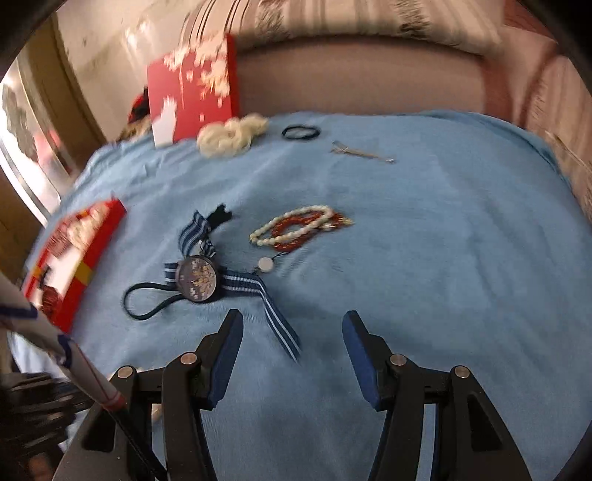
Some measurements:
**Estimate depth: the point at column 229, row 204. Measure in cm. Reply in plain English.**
The point at column 229, row 204 lies at roughly 22.8 centimetres from the camera.

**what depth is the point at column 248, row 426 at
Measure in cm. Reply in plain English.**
In camera coordinates, the point at column 248, row 426 has a depth of 11.3 centimetres.

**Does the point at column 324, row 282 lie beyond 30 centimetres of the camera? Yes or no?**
no

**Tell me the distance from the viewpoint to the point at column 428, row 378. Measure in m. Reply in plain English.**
From the lens, the point at column 428, row 378 is about 0.065 metres away.

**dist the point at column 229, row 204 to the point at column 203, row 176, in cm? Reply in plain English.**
Between the point at column 229, row 204 and the point at column 203, row 176, the distance is 10.1 centimetres.

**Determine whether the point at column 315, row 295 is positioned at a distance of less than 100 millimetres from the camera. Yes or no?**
no

